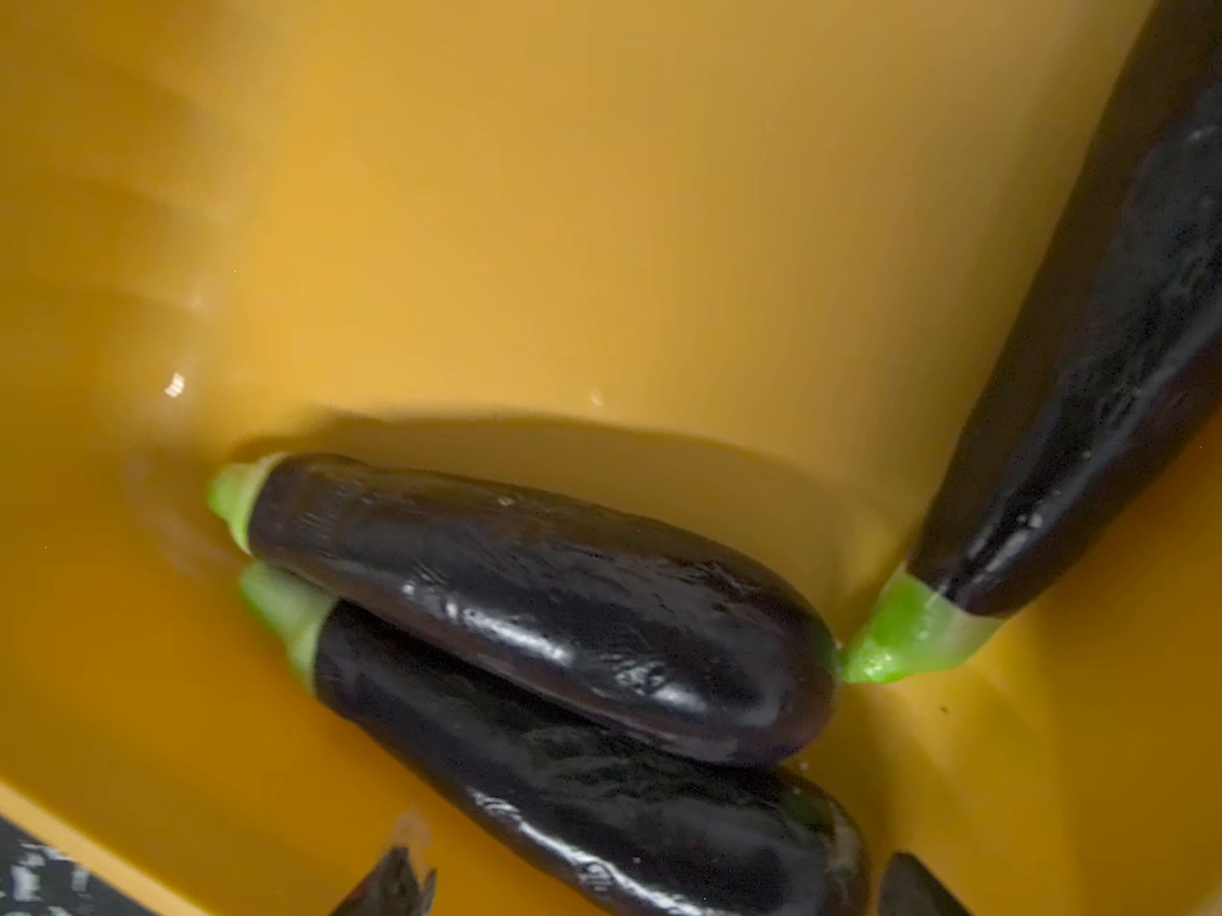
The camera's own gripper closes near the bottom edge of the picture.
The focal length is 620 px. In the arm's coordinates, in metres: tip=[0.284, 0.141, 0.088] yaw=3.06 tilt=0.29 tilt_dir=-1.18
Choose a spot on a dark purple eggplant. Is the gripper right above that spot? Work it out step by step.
Dark purple eggplant: pixel (722, 856)
Where the gripper would land: (677, 757)
Offset right in the image ≈ 0.010 m
Offset up in the image ≈ -0.016 m
Image right, in the arm's axes = (cos(yaw), sin(yaw)) = (cos(3.06), sin(3.06)) = (-0.997, 0.082)
Image up, in the arm's axes = (-sin(yaw), cos(yaw)) = (-0.082, -0.997)
Move = offset right × image right + offset up × image up = 0.010 × (-0.997, 0.082) + (-0.016) × (-0.082, -0.997) = (-0.009, 0.017) m
Goal = tip + move = (0.284, 0.141) + (-0.009, 0.017) = (0.275, 0.158) m
Length of the move = √((-0.009)² + 0.017²) = 0.019 m
Lined up (within 0.02 m)? 0.019 < 0.02, so yes
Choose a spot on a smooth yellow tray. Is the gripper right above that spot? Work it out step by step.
Smooth yellow tray: pixel (617, 238)
Where the gripper would land: (677, 757)
Offset right in the image ≈ -0.018 m
Offset up in the image ≈ 0.101 m
Image right, in the arm's axes = (cos(yaw), sin(yaw)) = (cos(3.06), sin(3.06)) = (-0.997, 0.082)
Image up, in the arm's axes = (-sin(yaw), cos(yaw)) = (-0.082, -0.997)
Move = offset right × image right + offset up × image up = -0.018 × (-0.997, 0.082) + 0.101 × (-0.082, -0.997) = (0.010, -0.102) m
Goal = tip + move = (0.284, 0.141) + (0.010, -0.102) = (0.294, 0.039) m
Length of the move = √(0.010² + (-0.102)²) = 0.102 m
Lined up (within 0.02 m)? 0.102 ≥ 0.02, so no
